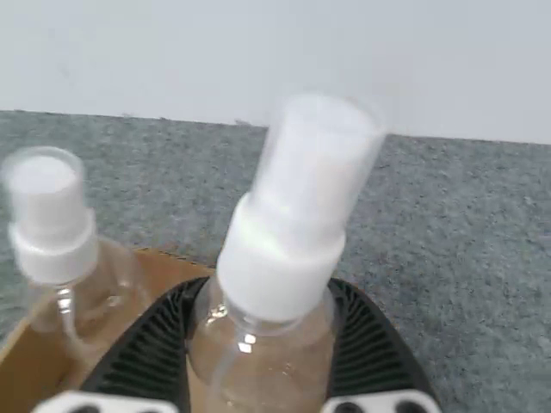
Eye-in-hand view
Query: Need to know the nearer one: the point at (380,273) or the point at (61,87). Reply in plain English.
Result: That's the point at (380,273).
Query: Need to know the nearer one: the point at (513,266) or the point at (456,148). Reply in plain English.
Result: That's the point at (513,266).
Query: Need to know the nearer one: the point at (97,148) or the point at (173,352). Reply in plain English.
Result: That's the point at (173,352).
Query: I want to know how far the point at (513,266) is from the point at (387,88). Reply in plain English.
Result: Somewhere around 22.3 cm.
